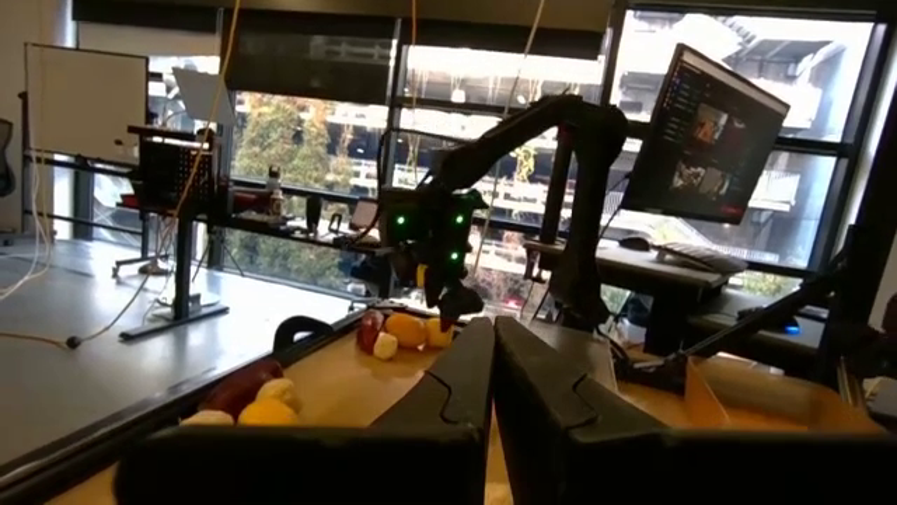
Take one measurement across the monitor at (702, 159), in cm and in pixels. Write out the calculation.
Real size ≈ 34.5 cm
Opposite edges: (681, 216), (734, 73)
Size in the image = √((734 - 681)² + (216 - 73)²) = 153 px
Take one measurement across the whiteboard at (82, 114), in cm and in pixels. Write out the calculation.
Real size ≈ 75.3 cm
Opposite edges: (78, 153), (89, 51)
Size in the image = √((89 - 78)² + (153 - 51)²) = 103 px
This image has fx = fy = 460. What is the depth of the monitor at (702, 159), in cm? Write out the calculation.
Depth = focal length × real size / size in the image = 460 × 34.5 / 153 = 103.7 cm
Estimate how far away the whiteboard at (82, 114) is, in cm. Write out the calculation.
Depth = focal length × real size / size in the image = 460 × 75.3 / 103 = 336.3 cm
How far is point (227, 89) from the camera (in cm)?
350.2
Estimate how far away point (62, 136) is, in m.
3.432
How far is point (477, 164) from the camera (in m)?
0.619
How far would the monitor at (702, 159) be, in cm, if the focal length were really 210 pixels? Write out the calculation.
Depth = focal length × real size / size in the image = 210 × 34.5 / 153 = 47.4 cm
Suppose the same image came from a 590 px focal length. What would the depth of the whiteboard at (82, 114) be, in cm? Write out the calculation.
Depth = focal length × real size / size in the image = 590 × 75.3 / 103 = 431.3 cm
